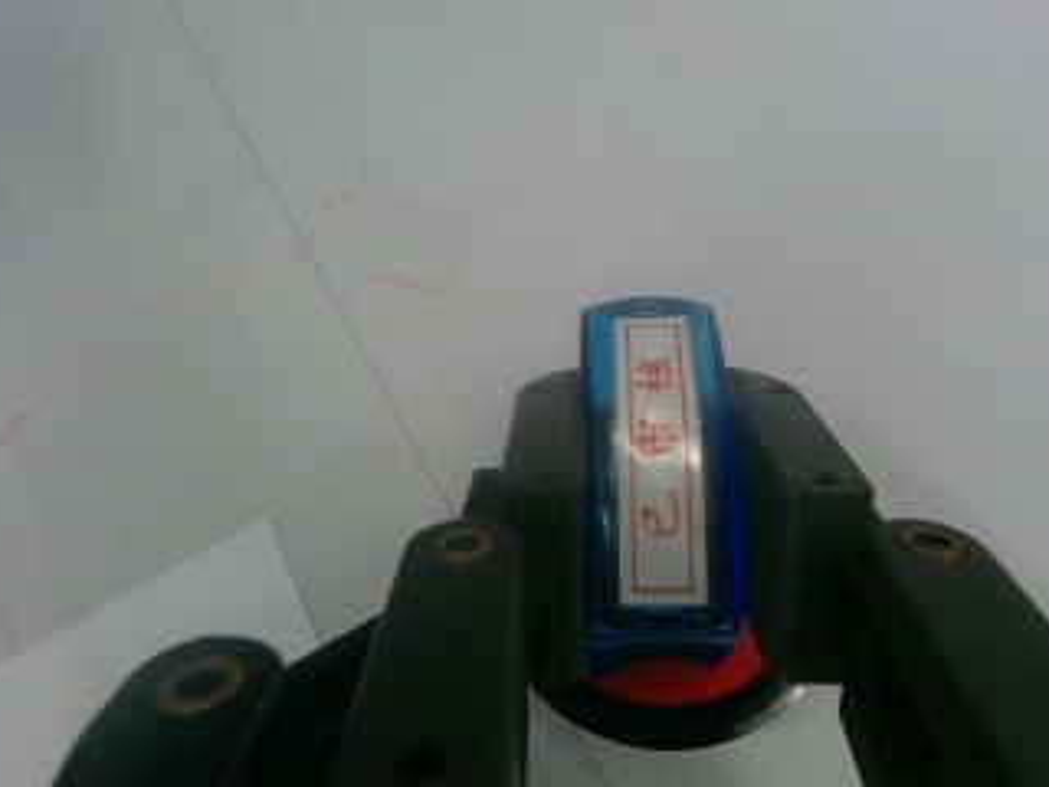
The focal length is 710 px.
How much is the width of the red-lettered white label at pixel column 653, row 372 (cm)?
1.0 cm
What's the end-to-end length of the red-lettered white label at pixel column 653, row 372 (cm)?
3.7 cm
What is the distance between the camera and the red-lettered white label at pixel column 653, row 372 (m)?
0.093 m
